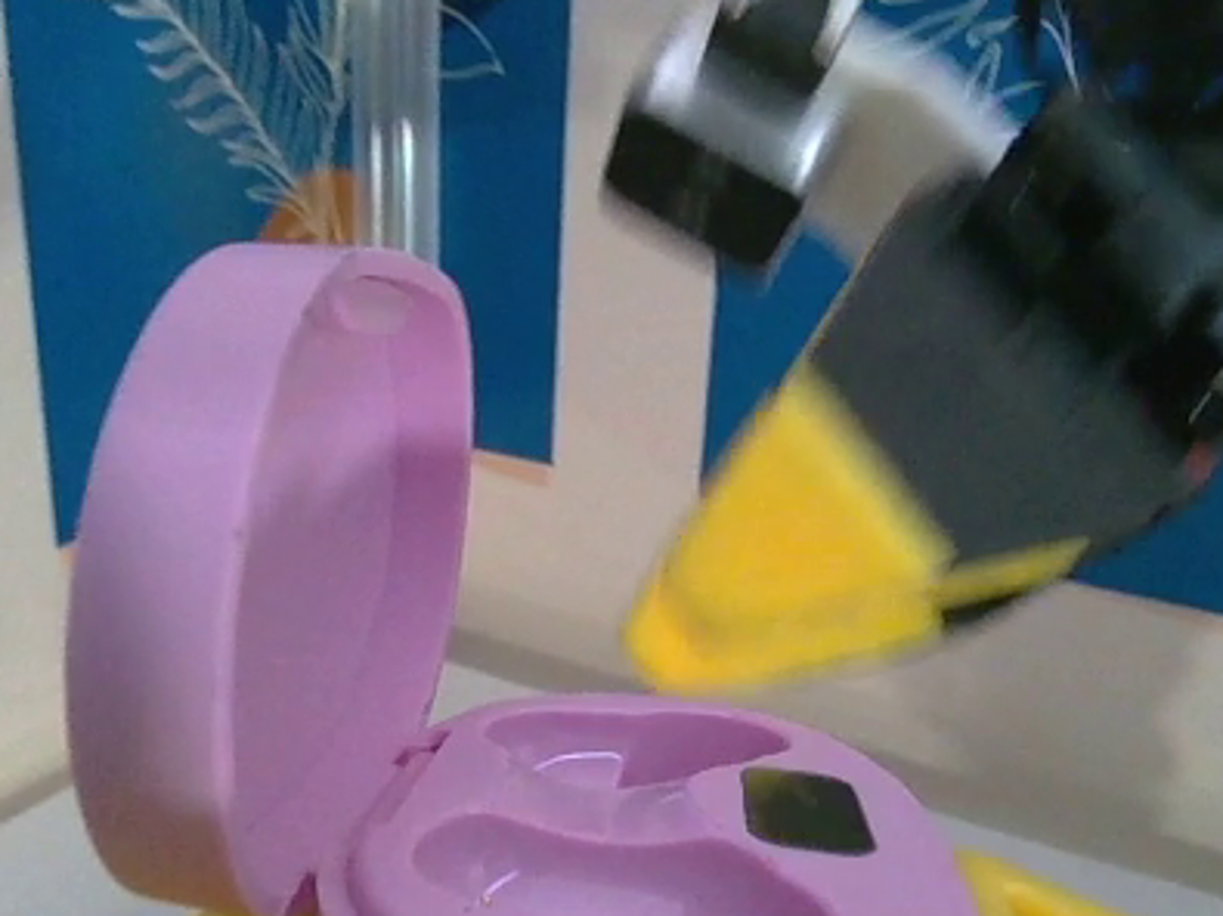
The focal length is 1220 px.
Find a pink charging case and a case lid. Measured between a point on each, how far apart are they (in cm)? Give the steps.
Pink charging case: at (710, 886), depth ≈ 7.0 cm
Case lid: at (208, 617), depth ≈ 5.4 cm
Difference in the image plane ≈ 2.9 cm
Depth difference = 7.0 − 5.4 = 1.6 cm
Distance = √(difference in the image plane² + depth difference²) = √(2.9² + 1.6²) = 3.3 cm
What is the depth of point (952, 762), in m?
0.76
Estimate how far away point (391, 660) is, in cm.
9.5
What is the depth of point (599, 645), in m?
0.86
